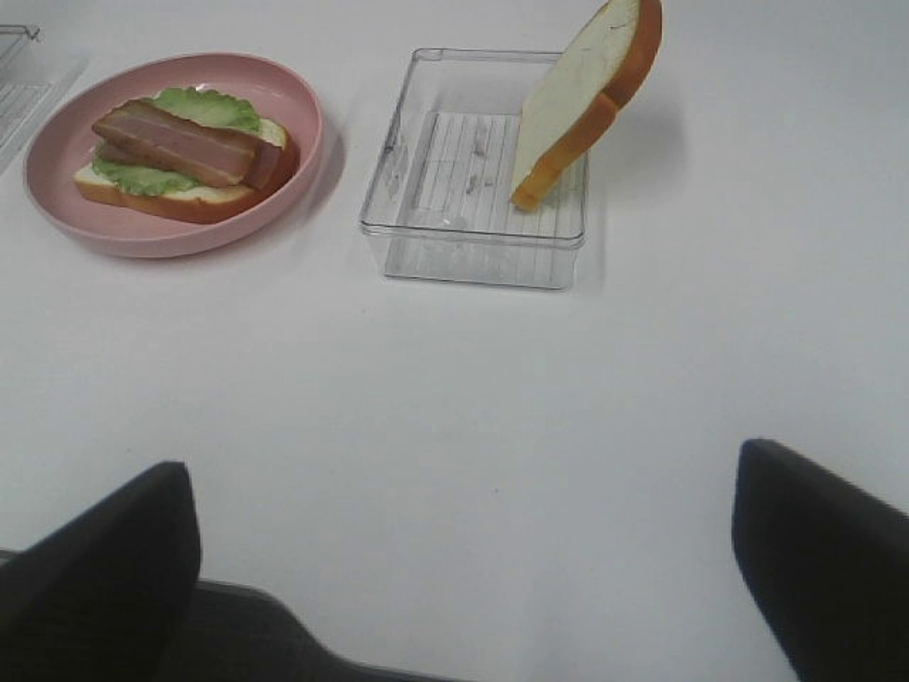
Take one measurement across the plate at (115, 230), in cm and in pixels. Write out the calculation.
Physical size: about 19.8 cm
Edges: (35, 204), (320, 109)
Size in pixels = sqrt((320 - 35)^2 + (204 - 109)^2) = 300 px
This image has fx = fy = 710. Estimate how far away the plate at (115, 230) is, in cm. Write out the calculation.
Depth = focal length * physical size / size in pixels = 710 * 19.8 / 300 = 46.9 cm
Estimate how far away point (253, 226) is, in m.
0.464
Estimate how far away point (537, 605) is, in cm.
32.2
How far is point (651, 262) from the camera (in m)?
0.446
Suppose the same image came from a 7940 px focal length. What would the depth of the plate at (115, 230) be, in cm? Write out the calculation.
Depth = focal length * physical size / size in pixels = 7940 * 19.8 / 300 = 524.0 cm
